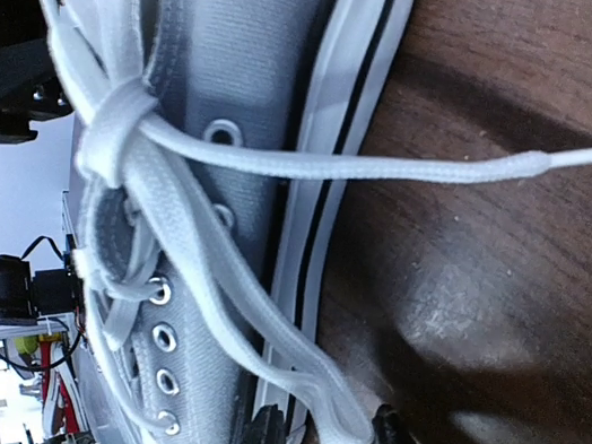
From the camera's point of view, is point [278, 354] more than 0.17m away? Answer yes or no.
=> no
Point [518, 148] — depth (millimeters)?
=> roughly 68mm
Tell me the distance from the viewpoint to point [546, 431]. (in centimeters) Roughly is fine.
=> roughly 6cm
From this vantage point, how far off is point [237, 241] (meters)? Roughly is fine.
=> roughly 0.08m
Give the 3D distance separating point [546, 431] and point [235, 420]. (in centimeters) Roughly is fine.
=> roughly 8cm
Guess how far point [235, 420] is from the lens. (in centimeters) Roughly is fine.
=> roughly 10cm
